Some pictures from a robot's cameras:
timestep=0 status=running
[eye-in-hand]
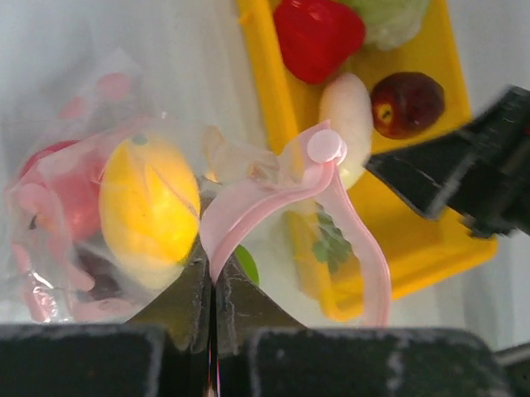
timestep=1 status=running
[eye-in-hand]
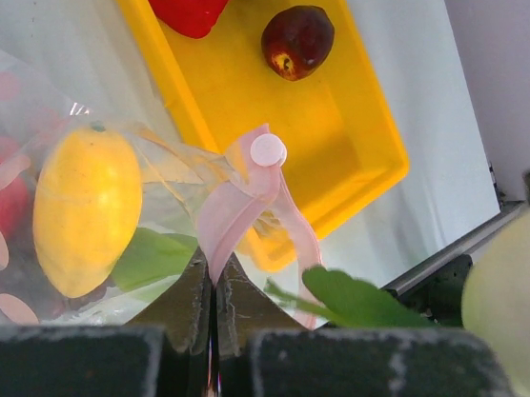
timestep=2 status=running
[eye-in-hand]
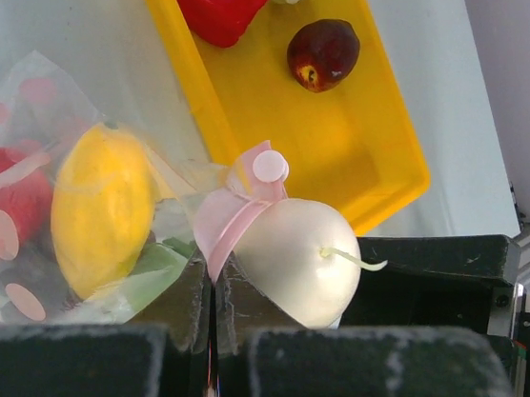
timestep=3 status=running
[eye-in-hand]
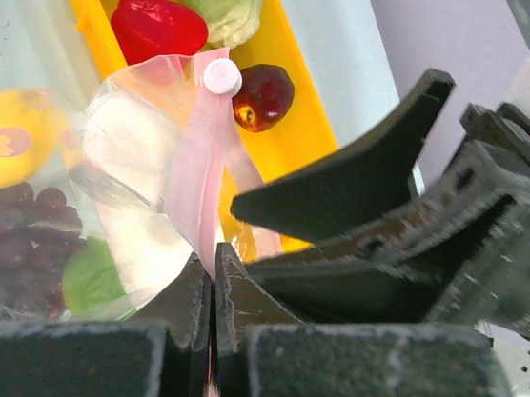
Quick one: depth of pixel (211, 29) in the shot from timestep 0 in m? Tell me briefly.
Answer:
Pixel (211, 29) in the shot from timestep 0 sits about 0.417 m away.
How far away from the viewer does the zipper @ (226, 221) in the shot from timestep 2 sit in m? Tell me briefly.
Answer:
Somewhere near 0.125 m.
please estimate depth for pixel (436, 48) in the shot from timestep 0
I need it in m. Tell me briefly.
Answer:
0.495 m or so.
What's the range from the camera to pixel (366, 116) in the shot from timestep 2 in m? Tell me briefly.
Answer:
I'd estimate 0.528 m.
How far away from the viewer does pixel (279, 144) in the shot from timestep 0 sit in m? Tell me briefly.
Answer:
Approximately 0.412 m.
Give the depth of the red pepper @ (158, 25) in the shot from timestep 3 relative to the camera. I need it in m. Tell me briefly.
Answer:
It's 0.381 m away.
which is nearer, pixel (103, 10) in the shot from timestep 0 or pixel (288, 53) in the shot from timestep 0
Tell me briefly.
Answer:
Looks like pixel (103, 10) in the shot from timestep 0.
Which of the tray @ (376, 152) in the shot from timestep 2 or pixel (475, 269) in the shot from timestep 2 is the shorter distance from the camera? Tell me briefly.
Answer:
Pixel (475, 269) in the shot from timestep 2 is the nearer one.
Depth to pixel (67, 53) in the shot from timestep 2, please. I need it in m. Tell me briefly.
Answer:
That's 0.351 m.
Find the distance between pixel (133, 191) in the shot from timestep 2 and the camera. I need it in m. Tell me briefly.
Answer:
I'd say 0.223 m.
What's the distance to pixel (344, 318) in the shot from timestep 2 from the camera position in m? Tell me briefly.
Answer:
About 0.243 m.
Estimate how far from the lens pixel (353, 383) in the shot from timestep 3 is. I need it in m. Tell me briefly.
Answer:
It's about 0.032 m away.
